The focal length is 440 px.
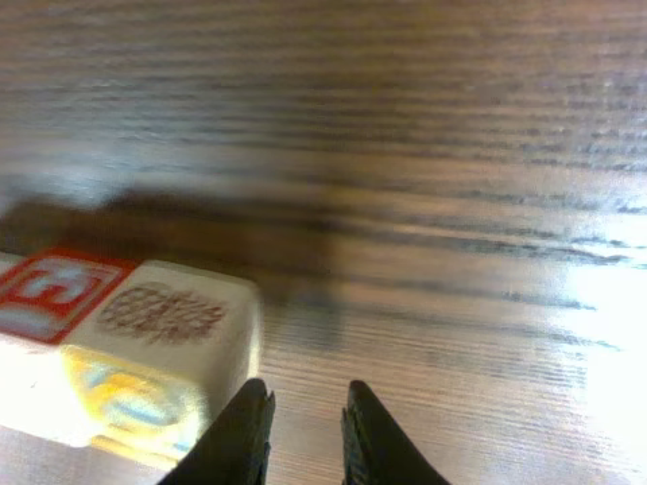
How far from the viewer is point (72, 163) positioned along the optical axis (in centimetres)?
9.4

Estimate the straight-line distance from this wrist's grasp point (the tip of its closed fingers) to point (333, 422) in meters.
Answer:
0.029

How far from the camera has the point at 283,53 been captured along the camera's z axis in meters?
0.072

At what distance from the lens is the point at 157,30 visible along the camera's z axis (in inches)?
2.94

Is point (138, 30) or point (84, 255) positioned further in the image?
point (84, 255)

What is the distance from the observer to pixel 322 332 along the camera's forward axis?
4.02 inches

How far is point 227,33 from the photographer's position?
0.237 feet

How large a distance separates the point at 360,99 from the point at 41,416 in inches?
3.79

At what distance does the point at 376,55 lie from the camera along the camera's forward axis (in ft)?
0.227

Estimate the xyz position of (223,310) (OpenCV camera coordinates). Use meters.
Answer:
(-0.021, 0.014, 0.091)

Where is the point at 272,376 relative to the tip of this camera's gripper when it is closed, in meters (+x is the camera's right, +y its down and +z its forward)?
(-0.009, 0.001, 0.020)

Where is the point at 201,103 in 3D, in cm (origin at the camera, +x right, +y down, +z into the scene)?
(-2.3, -2.6, 8.0)

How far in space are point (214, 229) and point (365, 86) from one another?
0.044 meters

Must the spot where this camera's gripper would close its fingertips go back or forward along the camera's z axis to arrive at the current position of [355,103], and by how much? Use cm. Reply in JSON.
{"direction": "back", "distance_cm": 2.1}

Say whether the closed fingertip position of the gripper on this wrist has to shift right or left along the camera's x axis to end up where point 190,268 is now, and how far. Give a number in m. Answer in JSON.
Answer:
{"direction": "left", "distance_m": 0.027}

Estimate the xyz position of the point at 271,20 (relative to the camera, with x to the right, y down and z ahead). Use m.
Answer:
(-0.008, -0.036, 0.070)

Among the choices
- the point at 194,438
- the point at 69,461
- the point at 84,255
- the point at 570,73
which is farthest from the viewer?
the point at 69,461

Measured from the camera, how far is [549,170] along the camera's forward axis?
2.83 inches

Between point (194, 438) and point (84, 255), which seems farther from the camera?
point (84, 255)

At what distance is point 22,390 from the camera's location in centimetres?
9.1

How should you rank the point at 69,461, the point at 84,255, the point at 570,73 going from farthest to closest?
the point at 69,461 > the point at 84,255 > the point at 570,73

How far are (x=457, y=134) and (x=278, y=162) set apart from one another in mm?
32

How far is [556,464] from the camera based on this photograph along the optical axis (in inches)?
4.18

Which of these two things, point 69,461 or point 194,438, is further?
point 69,461

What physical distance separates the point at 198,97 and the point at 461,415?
92 mm

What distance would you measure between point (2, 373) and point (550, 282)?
4.43 inches
